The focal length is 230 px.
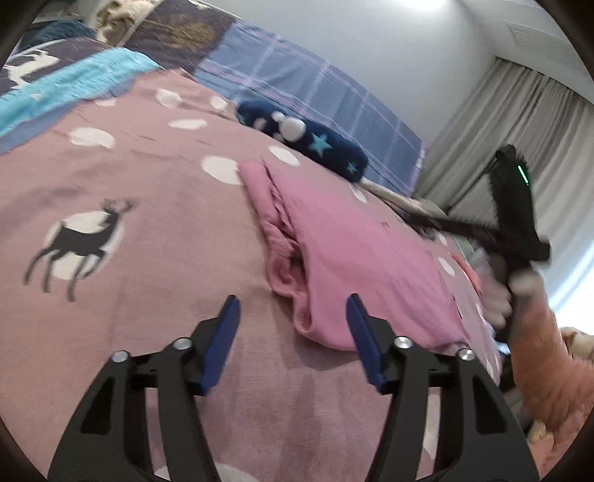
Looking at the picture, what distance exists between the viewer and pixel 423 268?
1.303 feet

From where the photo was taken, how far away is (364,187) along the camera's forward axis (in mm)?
729

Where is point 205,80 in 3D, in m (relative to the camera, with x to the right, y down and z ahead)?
(-0.384, -0.695, 0.752)

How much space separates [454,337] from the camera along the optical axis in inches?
10.52

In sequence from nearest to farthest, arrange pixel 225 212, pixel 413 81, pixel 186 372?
pixel 186 372
pixel 225 212
pixel 413 81

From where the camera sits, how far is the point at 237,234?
0.617 ft

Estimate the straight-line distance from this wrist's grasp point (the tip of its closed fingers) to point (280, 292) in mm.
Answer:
33

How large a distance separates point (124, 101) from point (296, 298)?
1.536ft

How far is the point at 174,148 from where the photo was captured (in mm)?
240

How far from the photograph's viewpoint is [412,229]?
61.1 centimetres

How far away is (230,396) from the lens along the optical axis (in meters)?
0.10

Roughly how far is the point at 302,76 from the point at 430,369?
123.8 cm

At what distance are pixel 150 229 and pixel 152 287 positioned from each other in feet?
0.16

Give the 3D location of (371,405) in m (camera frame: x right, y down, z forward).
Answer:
(0.054, 0.117, 0.126)

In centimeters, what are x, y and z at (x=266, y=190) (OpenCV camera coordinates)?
(-3.2, -5.7, 25.1)

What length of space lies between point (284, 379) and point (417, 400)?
9.0cm

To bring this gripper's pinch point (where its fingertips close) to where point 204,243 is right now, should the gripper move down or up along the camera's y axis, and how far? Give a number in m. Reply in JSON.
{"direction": "up", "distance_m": 0.033}

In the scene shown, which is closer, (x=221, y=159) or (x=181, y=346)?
(x=181, y=346)

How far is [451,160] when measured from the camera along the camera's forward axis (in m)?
1.43

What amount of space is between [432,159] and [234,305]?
6.636 feet

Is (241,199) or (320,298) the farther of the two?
(241,199)

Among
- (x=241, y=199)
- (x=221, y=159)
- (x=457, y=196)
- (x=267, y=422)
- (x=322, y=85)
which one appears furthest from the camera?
(x=457, y=196)

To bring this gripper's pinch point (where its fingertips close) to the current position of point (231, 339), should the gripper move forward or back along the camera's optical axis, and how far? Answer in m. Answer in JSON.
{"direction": "back", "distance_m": 0.034}

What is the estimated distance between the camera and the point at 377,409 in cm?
12.5

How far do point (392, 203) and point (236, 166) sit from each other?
0.54 metres

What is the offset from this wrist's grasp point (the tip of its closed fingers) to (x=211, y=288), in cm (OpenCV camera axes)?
(-5.4, -0.5, 0.8)
